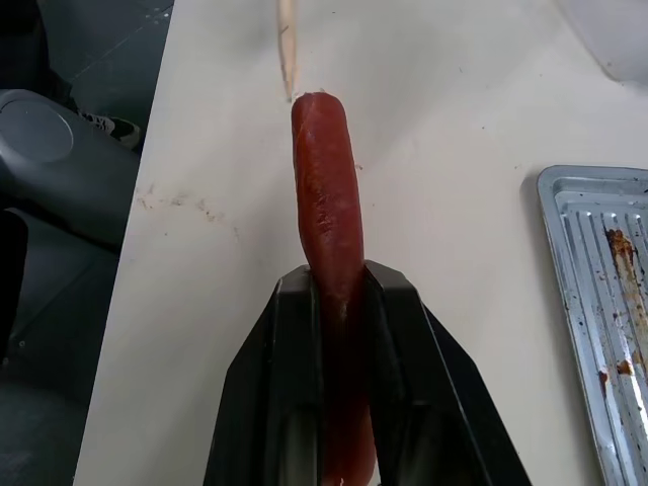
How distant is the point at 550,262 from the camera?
0.18 m

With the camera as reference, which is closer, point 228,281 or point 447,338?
point 447,338

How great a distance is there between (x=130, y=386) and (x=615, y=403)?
0.606 ft

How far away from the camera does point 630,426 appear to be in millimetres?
149

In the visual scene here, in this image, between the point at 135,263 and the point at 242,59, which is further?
the point at 242,59

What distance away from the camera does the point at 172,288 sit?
16.7 cm

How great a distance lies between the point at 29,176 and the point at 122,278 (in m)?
0.21

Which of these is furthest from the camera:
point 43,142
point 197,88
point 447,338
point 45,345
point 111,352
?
point 45,345

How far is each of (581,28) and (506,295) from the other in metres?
0.19

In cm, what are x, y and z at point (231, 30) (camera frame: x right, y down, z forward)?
(-5.2, -12.4, 23.2)

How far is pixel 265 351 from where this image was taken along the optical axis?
2.64 inches

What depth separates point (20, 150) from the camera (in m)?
0.30

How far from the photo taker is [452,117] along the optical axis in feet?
0.69

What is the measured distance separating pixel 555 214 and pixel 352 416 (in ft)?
0.49

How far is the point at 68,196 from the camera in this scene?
33.4cm

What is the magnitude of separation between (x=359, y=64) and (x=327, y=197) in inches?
6.56

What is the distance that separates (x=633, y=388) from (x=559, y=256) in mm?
57

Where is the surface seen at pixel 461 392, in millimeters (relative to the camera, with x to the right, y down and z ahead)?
(21, 23, 60)

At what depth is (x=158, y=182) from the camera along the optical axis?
18.9cm

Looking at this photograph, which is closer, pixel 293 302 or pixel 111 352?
pixel 293 302

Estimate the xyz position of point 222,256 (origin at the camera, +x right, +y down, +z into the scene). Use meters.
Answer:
(-0.042, 0.006, 0.174)

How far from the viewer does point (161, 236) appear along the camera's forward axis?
0.18 m

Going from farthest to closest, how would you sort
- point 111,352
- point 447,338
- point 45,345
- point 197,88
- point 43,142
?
point 45,345
point 43,142
point 197,88
point 111,352
point 447,338
